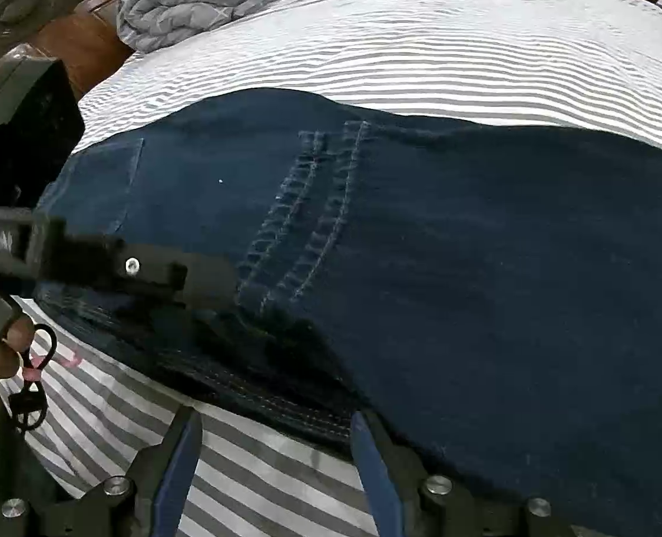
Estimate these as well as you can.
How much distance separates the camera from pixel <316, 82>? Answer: 366 millimeters.
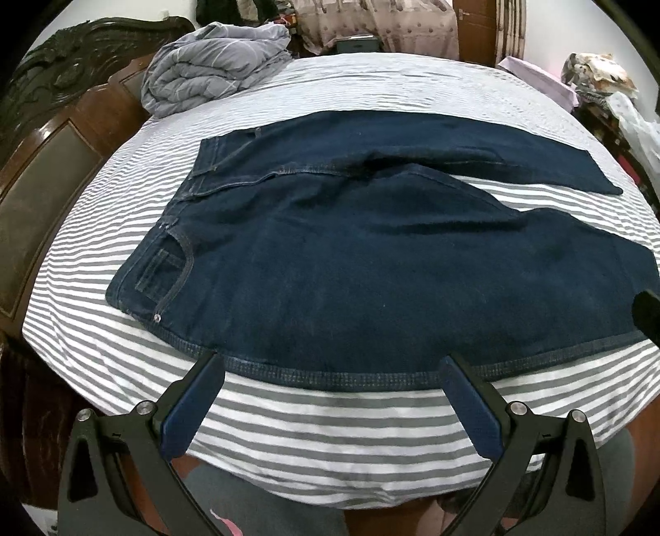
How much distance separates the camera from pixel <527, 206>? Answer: 246 millimeters.
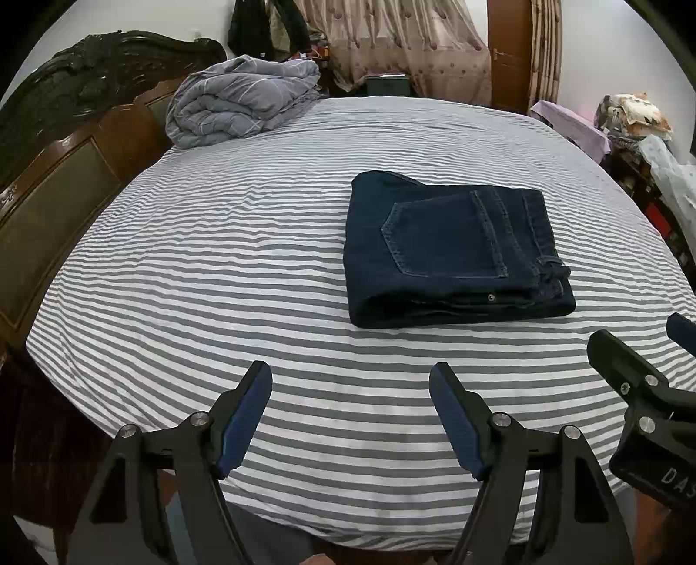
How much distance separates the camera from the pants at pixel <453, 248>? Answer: 314 millimeters.
